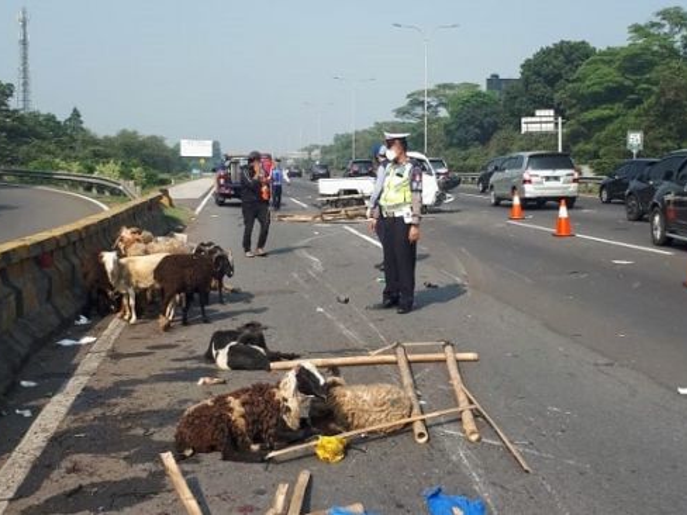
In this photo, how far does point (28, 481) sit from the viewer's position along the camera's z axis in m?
5.12

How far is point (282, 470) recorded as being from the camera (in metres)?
5.23

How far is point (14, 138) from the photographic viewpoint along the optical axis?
3167 inches

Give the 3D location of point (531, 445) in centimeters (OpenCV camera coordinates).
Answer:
(110, 110, 557)

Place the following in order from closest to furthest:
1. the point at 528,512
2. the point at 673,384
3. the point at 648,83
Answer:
the point at 528,512
the point at 673,384
the point at 648,83

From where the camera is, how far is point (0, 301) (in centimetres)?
796

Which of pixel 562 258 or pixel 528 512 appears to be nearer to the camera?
pixel 528 512

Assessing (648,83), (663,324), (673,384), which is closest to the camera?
(673,384)

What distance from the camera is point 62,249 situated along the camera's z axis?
10756 millimetres

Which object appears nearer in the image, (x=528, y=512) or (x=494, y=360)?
(x=528, y=512)

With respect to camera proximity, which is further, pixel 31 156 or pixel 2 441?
pixel 31 156

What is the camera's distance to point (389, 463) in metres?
5.32

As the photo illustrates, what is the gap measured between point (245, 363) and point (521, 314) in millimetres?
3770

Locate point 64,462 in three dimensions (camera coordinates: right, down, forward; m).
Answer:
(-1.57, 1.15, 5.44)

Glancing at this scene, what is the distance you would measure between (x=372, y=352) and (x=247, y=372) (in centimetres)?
112

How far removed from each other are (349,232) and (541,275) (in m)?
8.38

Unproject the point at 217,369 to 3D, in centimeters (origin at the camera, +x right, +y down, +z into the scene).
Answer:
(-101, 90, 770)

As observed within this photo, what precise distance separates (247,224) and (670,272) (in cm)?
722

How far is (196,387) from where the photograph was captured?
7120 mm

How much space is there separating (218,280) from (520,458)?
20.7ft

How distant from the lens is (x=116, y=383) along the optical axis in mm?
7358

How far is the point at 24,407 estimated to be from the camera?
6666 millimetres

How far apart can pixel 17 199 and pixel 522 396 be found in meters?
32.1
